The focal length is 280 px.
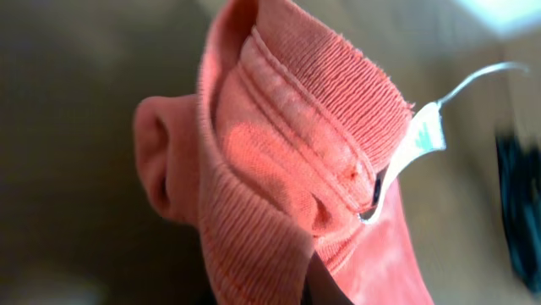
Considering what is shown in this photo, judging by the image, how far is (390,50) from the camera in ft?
1.070

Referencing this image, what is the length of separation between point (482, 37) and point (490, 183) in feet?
1.219

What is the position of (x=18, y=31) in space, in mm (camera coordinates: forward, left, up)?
(108, 101, 48)

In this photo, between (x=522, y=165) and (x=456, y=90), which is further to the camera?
(x=522, y=165)

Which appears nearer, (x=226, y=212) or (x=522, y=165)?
(x=226, y=212)

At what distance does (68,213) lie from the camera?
0.110 metres

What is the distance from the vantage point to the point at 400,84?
330 mm

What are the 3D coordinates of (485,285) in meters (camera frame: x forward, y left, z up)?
(0.427, -0.335, -0.207)

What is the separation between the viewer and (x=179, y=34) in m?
0.153

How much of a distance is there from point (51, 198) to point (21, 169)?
15 millimetres

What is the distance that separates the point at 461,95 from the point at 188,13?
1.688 feet

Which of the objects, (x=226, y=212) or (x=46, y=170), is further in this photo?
(x=46, y=170)

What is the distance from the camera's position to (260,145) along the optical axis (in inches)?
3.41

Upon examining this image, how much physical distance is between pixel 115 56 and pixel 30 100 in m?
0.040

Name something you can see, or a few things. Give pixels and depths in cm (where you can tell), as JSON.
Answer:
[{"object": "ribbed collar", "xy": [321, 85], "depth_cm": 8.9}, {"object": "white tag", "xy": [420, 140]}]

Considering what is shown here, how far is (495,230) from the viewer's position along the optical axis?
1.674 feet

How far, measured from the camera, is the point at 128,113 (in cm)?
13.0

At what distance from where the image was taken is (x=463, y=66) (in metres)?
0.529
